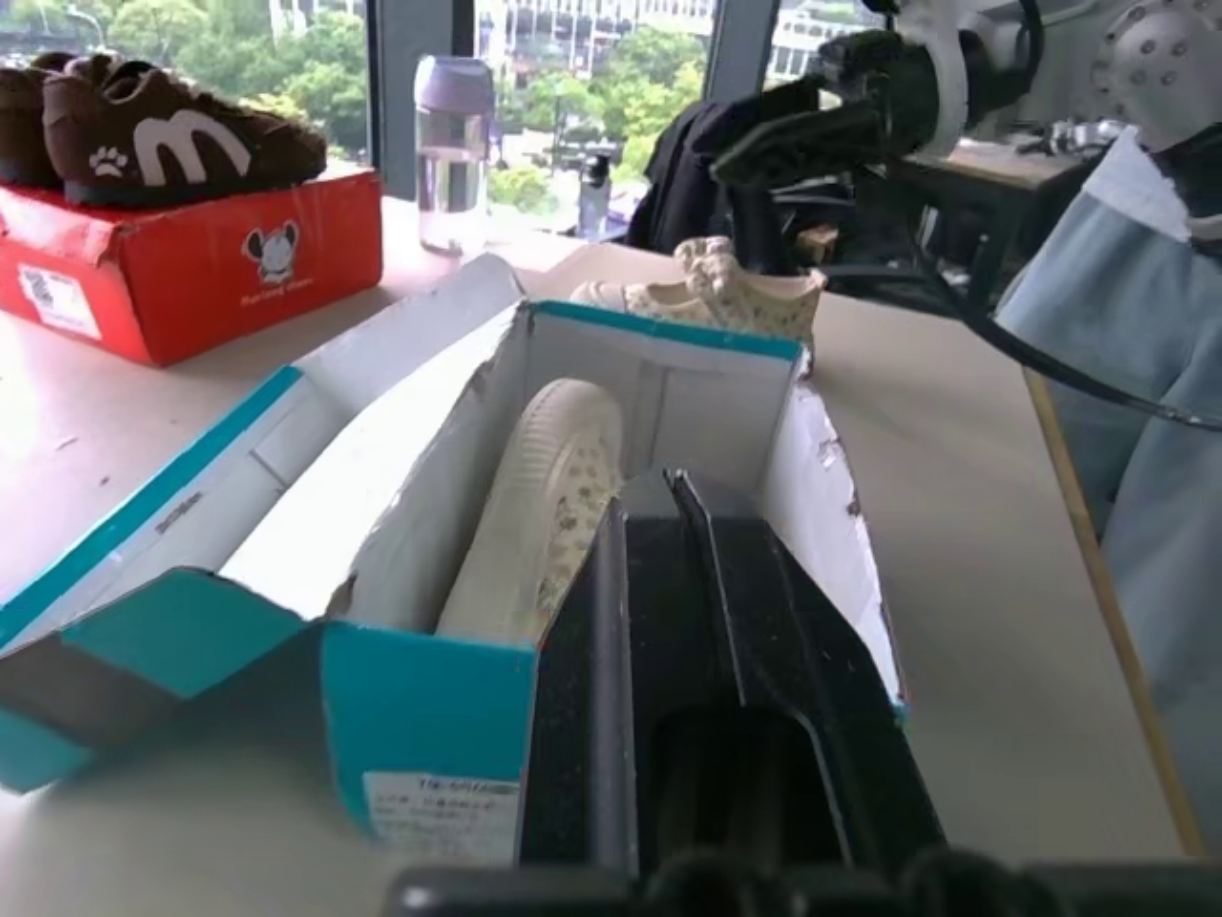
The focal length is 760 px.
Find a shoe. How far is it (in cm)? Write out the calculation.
Location: (142, 138)
Edges: (44, 134), (319, 134)
Apparent size = 319 - 44 = 275 px
Actual size ≈ 14.3 cm
Depth = focal length × actual size / apparent size = 760 × 14.3 / 275 = 39.5 cm
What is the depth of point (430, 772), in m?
0.188
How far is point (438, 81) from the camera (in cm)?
57.6
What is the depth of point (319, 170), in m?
0.483
